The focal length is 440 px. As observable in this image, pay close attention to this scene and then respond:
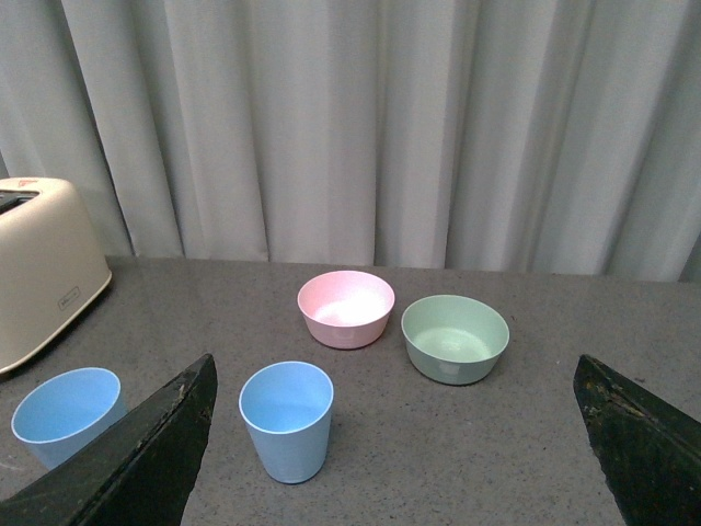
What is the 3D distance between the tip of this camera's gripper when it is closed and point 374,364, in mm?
412

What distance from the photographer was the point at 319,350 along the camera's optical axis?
525 mm

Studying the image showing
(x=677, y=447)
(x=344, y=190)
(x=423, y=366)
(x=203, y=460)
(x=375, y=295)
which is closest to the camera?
(x=677, y=447)

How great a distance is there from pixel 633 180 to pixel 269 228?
53.9 cm

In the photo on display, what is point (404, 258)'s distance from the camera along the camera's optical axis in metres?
0.703

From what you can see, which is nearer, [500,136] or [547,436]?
[547,436]

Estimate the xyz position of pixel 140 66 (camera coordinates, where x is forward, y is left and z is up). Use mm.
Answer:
(565, 275, 264)

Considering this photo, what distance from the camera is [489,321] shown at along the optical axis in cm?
51.3

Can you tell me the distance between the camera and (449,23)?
0.509 meters

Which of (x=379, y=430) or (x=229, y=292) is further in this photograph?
(x=229, y=292)

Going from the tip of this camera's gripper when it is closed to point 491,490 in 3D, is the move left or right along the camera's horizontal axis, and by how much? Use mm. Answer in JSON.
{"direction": "right", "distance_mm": 111}

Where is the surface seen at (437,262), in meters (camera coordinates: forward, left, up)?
(0.695, -0.137, 0.009)

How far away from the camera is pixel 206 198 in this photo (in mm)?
645

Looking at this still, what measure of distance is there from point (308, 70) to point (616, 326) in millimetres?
513

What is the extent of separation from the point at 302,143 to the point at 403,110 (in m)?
0.144

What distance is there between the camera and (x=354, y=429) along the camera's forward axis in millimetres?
424

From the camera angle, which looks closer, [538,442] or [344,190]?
[538,442]

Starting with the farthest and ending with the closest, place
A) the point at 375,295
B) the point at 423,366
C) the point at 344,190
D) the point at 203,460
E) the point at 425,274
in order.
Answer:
1. the point at 425,274
2. the point at 344,190
3. the point at 375,295
4. the point at 423,366
5. the point at 203,460

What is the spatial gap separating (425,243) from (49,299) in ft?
1.668

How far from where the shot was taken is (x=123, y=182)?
24.88 inches

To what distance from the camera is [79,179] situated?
0.643m

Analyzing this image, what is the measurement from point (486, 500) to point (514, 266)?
1.419 ft

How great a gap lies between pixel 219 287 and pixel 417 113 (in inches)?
14.68

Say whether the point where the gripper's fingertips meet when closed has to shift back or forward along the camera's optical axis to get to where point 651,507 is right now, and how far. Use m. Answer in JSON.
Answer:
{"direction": "back", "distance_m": 0.023}

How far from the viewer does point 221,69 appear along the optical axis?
545 mm

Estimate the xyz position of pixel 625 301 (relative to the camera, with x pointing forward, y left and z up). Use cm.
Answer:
(61.0, -38.8, -4.7)

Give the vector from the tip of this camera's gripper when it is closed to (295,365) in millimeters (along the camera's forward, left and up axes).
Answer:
(287, 58, -64)
